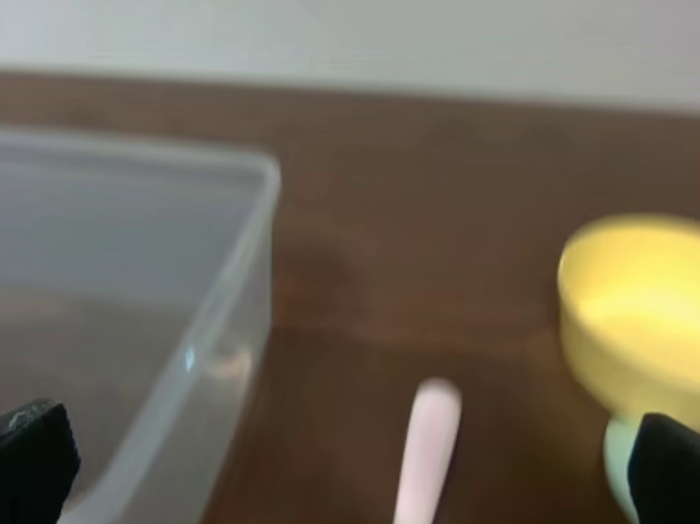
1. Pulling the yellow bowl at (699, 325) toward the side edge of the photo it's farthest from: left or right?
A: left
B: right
A: left
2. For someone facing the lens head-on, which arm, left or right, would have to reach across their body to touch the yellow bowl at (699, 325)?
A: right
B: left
A: right
